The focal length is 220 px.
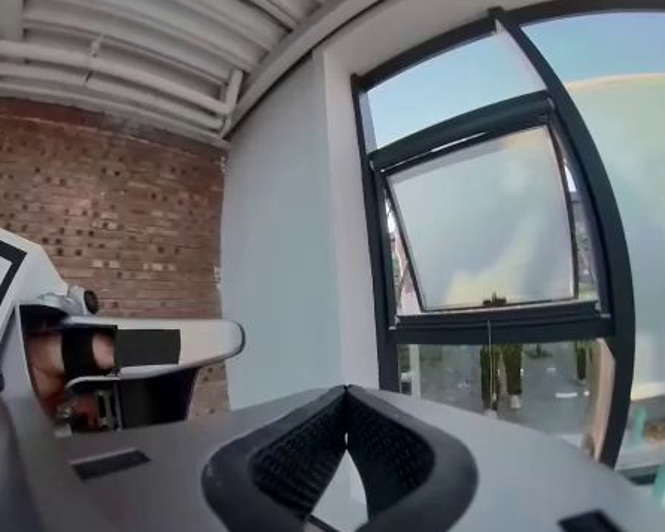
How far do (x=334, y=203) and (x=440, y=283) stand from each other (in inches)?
28.84

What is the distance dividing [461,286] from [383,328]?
505 millimetres

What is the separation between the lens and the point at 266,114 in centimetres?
137.8

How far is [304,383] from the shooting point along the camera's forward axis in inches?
35.80

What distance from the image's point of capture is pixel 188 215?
147.6 centimetres

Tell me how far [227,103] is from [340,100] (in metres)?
0.836

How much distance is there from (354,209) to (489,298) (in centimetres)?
82.2

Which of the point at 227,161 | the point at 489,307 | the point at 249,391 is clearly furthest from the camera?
the point at 227,161

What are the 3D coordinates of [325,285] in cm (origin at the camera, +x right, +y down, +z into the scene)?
(-2.7, 7.5, 86.7)

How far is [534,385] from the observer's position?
636 mm

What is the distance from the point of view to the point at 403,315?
1.001m

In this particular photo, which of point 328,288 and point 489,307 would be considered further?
point 489,307

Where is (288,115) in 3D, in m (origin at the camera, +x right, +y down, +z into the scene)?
(-0.263, -0.871, 1.173)

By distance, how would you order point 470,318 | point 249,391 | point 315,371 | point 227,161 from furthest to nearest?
point 227,161 → point 249,391 → point 315,371 → point 470,318

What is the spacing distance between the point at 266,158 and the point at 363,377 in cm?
129.5

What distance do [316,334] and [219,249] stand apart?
3.767 ft

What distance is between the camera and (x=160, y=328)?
0.100 m

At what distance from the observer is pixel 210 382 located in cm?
139.4

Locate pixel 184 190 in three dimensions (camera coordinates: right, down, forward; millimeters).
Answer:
(-1083, -557, 1464)

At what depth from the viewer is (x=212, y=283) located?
1.542m

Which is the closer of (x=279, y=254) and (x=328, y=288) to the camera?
(x=328, y=288)

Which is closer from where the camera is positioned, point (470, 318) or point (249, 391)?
point (470, 318)

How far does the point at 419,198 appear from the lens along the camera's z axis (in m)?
1.089
